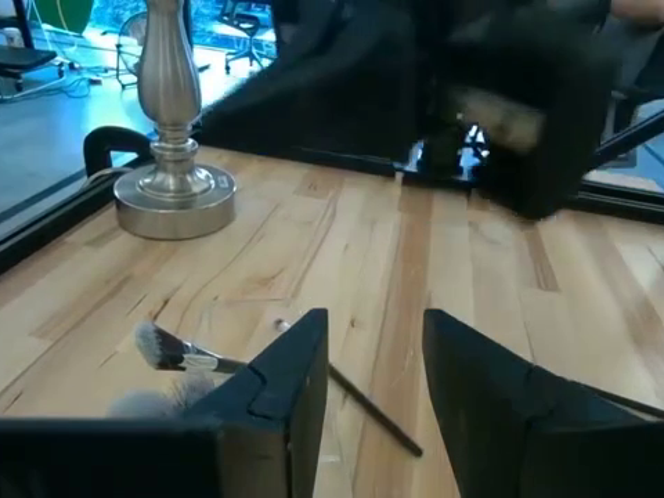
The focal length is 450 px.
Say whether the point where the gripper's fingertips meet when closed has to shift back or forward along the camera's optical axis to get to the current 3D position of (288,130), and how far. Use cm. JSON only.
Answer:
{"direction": "forward", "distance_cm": 5.0}

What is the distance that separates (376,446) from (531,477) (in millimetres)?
234

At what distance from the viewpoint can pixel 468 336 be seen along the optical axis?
8.8 centimetres

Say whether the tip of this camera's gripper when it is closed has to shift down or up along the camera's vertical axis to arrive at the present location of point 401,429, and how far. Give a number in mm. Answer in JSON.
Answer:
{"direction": "down", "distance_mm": 96}

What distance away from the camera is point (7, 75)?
11.035ft

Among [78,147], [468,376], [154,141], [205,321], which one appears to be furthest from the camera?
[78,147]

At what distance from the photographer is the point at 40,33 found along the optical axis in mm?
4055

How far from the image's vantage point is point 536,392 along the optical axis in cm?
6.5

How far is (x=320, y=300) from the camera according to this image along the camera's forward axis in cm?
38.9

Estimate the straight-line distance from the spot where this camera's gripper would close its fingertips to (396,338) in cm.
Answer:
25.7

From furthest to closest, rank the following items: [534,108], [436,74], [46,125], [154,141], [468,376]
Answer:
1. [46,125]
2. [154,141]
3. [436,74]
4. [534,108]
5. [468,376]

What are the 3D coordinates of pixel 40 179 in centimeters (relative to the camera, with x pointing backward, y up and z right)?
(-229.2, 35.7, -148.7)

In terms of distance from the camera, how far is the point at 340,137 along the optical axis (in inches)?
6.23

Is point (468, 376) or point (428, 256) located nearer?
point (468, 376)

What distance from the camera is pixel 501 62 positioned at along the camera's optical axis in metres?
0.12

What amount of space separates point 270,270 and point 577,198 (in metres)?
0.43

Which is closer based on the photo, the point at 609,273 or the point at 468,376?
the point at 468,376

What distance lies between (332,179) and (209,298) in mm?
284

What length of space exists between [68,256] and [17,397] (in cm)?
16.0

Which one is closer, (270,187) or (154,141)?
(154,141)

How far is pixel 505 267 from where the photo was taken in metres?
0.46

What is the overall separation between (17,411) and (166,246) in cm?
19.5

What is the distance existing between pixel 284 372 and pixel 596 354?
373 mm

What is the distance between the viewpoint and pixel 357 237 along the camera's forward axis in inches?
19.03

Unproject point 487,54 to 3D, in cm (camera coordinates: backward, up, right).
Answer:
(-12.7, 5.6, 4.5)

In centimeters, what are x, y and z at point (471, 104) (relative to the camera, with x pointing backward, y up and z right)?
(-13.8, 4.5, 4.3)

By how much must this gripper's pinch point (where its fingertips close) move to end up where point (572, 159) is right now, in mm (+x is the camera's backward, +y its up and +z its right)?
(-13, 45, 55)
